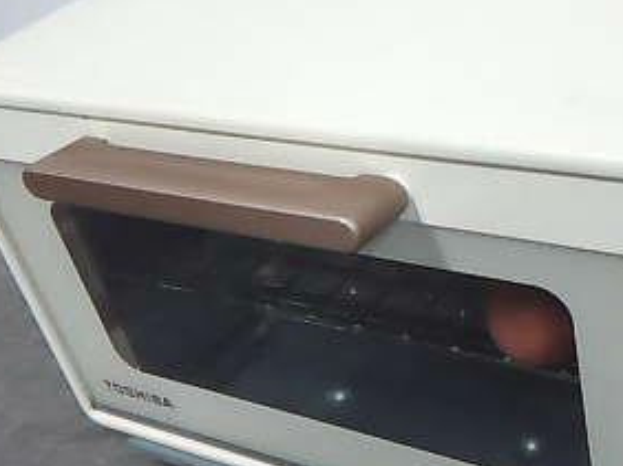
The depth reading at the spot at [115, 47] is 384 millimeters.
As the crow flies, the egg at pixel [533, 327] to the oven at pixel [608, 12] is 106 millimeters.
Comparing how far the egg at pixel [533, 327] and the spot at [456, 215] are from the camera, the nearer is the spot at [456, 215].
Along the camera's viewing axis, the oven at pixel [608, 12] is 316 millimeters out.
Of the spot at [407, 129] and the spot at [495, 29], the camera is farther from the spot at [495, 29].
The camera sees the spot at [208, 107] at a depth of 321 millimeters.
